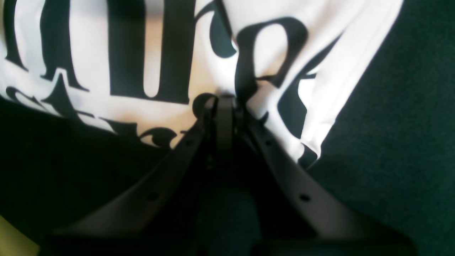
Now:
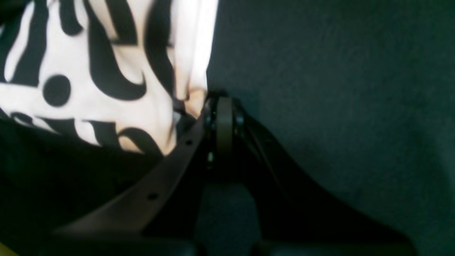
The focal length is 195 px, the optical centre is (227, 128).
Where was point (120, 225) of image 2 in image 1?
on the gripper
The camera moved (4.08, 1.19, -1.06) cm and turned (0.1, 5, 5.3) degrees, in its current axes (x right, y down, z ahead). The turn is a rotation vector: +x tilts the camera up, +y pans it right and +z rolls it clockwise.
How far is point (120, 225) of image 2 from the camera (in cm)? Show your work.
Match in image 1: it moves with the camera, so can't triangulate
Depth by eye ≈ 4.7 cm
